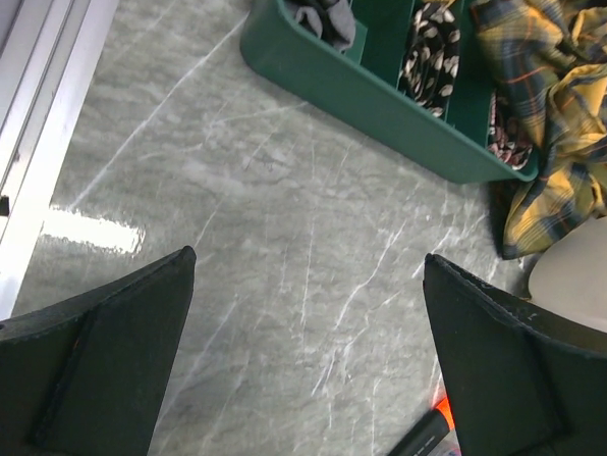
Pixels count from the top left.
For the fingertips to be even with the dark green compartment tray near (350, 84), the arm must advance 0.184 m.
Along the gripper's pointing direction, the yellow-and-black plaid cloth near (550, 38) lies ahead of the fingertips by 0.278 m.
Relative to the jaws, the side-to-side position of the yellow-and-black plaid cloth near (550, 38) is 0.212 m right.
To line up with the dark green compartment tray near (350, 84), the gripper must shift right.
